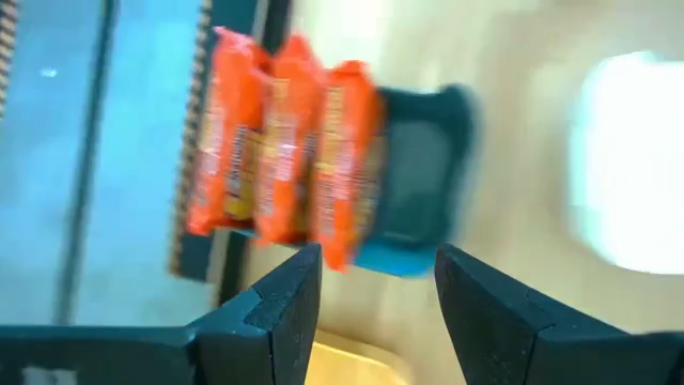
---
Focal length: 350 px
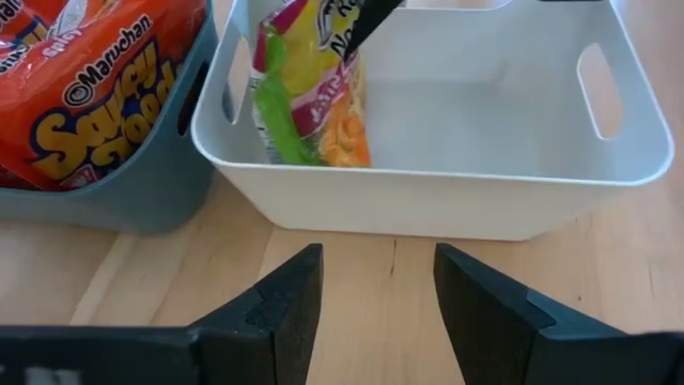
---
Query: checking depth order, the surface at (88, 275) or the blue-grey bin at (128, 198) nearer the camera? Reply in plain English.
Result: Of the surface at (88, 275) and the blue-grey bin at (128, 198), the lower depth value goes to the blue-grey bin at (128, 198).
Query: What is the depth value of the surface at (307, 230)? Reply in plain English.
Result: The z-distance from the camera to the surface at (307, 230) is 21.3cm.
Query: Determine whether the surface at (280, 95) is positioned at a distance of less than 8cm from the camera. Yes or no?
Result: no
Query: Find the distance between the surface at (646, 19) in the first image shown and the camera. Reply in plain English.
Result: The surface at (646, 19) in the first image shown appears at a camera distance of 28.7cm.
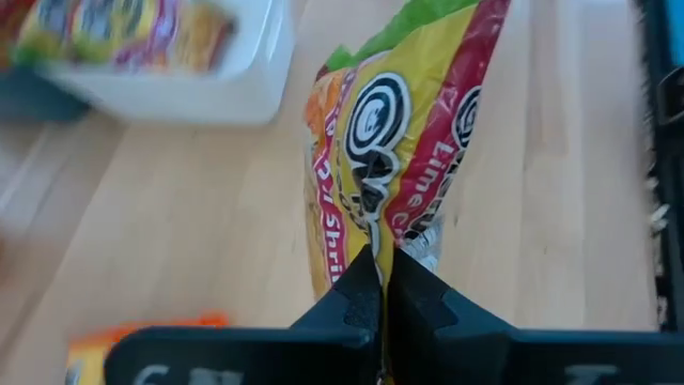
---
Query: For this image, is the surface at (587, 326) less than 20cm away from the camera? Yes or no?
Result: no
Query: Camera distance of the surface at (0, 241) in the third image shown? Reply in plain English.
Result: The estimated depth of the surface at (0, 241) in the third image shown from the camera is 31.5cm.
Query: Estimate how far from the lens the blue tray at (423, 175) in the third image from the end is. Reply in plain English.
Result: The distance from the camera to the blue tray at (423, 175) in the third image from the end is 31.9cm.
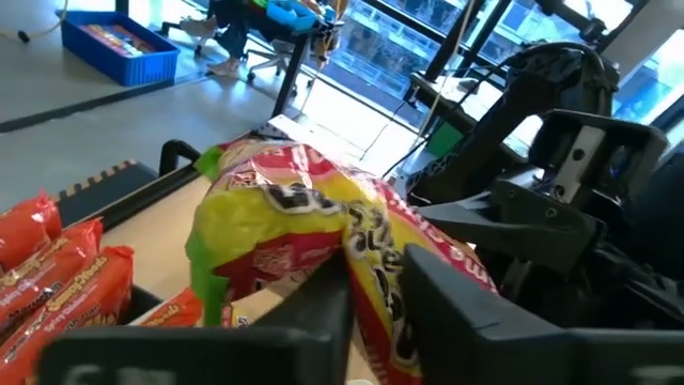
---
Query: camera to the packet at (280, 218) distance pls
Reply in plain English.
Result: The depth of the packet at (280, 218) is 8.7cm.
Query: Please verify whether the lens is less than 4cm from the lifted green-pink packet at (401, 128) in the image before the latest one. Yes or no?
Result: no
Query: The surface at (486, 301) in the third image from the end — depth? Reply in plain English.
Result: In camera coordinates, the surface at (486, 301) in the third image from the end has a depth of 7.3cm.
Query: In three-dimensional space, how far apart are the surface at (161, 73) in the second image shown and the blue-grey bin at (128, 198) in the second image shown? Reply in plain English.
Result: A string stretched from the surface at (161, 73) in the second image shown to the blue-grey bin at (128, 198) in the second image shown would measure 6.5cm.
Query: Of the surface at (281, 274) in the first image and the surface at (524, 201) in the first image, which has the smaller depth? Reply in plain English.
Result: For the surface at (281, 274) in the first image versus the surface at (524, 201) in the first image, closer to the camera is the surface at (281, 274) in the first image.
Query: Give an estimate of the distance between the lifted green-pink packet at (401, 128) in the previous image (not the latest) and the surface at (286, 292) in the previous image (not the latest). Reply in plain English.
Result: The lifted green-pink packet at (401, 128) in the previous image (not the latest) and the surface at (286, 292) in the previous image (not the latest) are 21.9cm apart.
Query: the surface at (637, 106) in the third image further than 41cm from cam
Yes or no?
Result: no
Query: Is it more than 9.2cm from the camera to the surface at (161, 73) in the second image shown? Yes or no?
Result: yes
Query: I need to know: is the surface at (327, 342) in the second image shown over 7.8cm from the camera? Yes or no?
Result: yes
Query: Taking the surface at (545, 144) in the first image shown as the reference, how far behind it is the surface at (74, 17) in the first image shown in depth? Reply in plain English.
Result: The camera's distance to the surface at (74, 17) in the first image shown is greater than its distance to the surface at (545, 144) in the first image shown by 118.0cm.
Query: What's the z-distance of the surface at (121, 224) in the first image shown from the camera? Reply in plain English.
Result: Measured from the camera, the surface at (121, 224) in the first image shown is 138.0cm away.
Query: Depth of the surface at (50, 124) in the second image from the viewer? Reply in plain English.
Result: Looking through the camera, the surface at (50, 124) in the second image is about 12.9cm away.
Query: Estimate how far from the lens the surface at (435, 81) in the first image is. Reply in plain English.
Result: The surface at (435, 81) in the first image is at a depth of 32.5cm.
